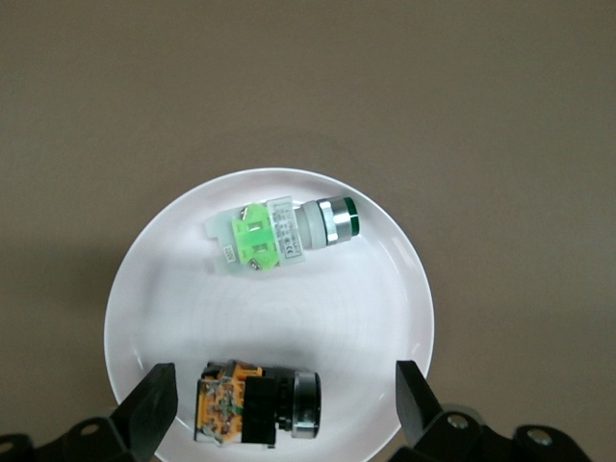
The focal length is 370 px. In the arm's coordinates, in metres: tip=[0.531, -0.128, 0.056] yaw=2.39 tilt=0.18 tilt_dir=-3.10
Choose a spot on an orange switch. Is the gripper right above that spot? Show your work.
Orange switch: pixel (252, 401)
Spot straight below the gripper: (278, 332)
Error right in the image ≈ -0.016 m
Error up in the image ≈ -0.030 m
Image right, in the arm's axes = (cos(yaw), sin(yaw)) = (cos(2.39), sin(2.39)) = (-0.731, 0.683)
Image up, in the arm's axes = (-sin(yaw), cos(yaw)) = (-0.683, -0.731)
Move = error right × image right + error up × image up = -0.016 × (-0.731, 0.683) + (-0.030) × (-0.683, -0.731) = (0.032, 0.011) m
Target = tip + move = (0.531, -0.128) + (0.032, 0.011) = (0.563, -0.117) m
Length of the move = √(0.032² + 0.011²) = 0.034 m
Lined up (within 0.02 m)? 0.034 ≥ 0.02, so no
